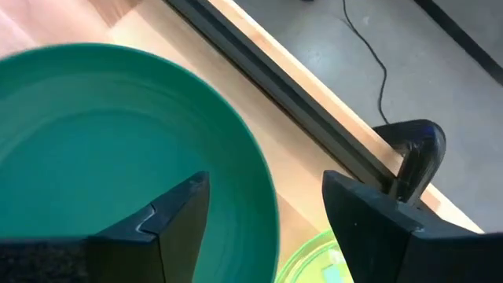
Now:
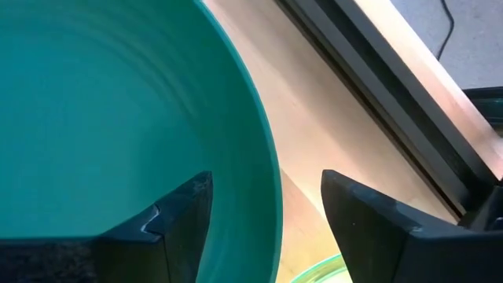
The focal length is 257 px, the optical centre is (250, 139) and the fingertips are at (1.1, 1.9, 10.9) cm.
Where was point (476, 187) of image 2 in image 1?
[384, 181]
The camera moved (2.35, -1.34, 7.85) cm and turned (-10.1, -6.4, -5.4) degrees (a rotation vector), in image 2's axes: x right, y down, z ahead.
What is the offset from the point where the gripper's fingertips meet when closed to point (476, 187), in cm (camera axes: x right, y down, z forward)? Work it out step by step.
Same point in image 1: (384, 181)
Lens distortion: small
Corrected for the turn = (384, 181) rotated by (10.1, 6.4, 5.4) degrees = (417, 151)
Disparity in x = 417 - 476 = -59 px
Pixels from centre = 417 - 250 = 167 px
Depth = (focal length * move right - pixels from centre * move ahead) / disparity = (257 * 2.35 - 167 * 7.85) / (-59) = (603.95 - 1310.95) / (-59) = -707 / (-59) = 12.0 cm
Right of the camera ≈ 10.7 cm
Down from the camera ≈ 2.3 cm
From the fingertips = (right, down, depth) - fingertips = (10.7, 2.3, 12.0) - (1.1, 1.9, 10.9) = (9.6, 0.4, 1.1) cm
Between the fingers? no
